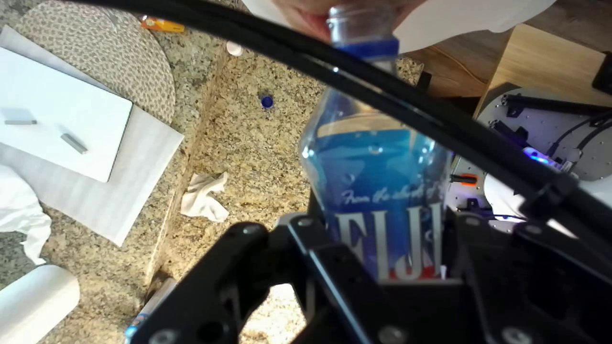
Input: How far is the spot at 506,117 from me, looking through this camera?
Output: 83.8 cm
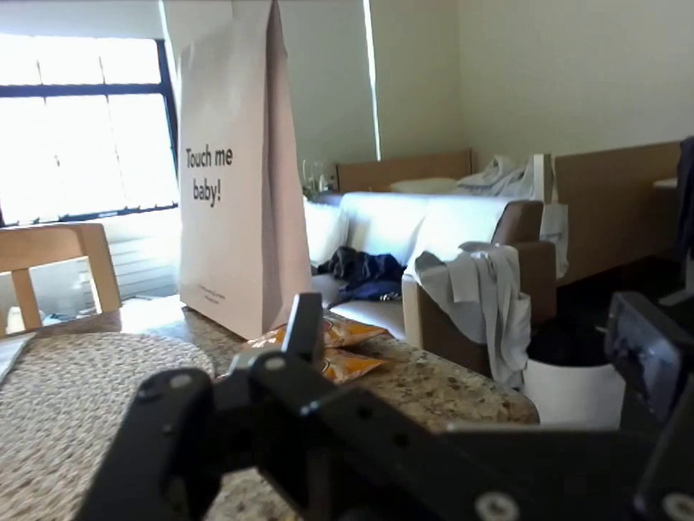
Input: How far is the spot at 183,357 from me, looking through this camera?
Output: 45.6 cm
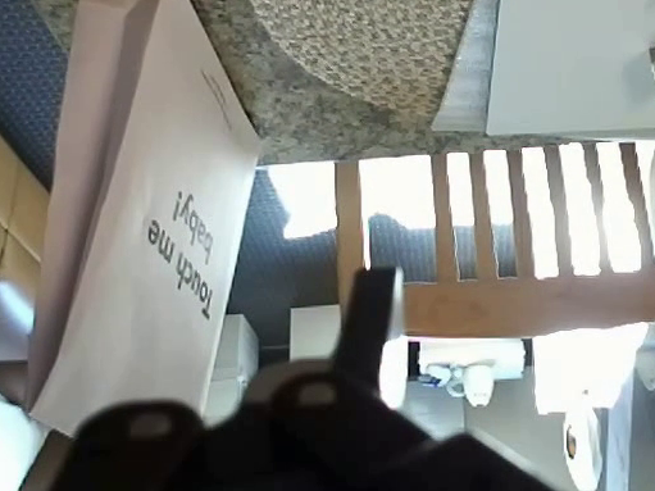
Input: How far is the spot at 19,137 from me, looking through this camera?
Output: 248.7 cm
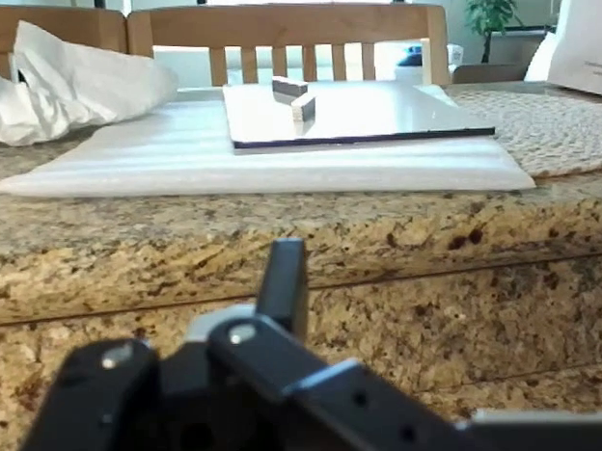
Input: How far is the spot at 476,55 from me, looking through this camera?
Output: 399.0 cm
